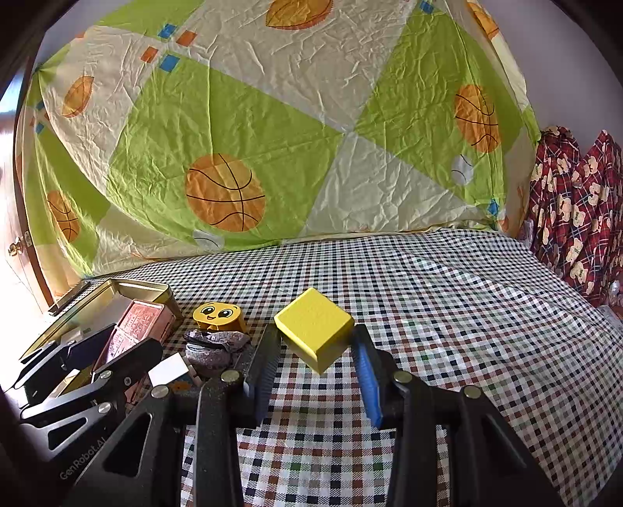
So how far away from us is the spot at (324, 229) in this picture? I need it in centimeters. 45.6 centimeters
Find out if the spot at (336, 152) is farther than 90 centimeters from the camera Nope
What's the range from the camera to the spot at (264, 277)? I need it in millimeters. 370 millimeters
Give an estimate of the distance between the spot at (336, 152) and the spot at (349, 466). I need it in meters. 0.431 meters
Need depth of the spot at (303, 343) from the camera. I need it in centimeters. 9.7 centimeters
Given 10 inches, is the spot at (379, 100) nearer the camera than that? Nope
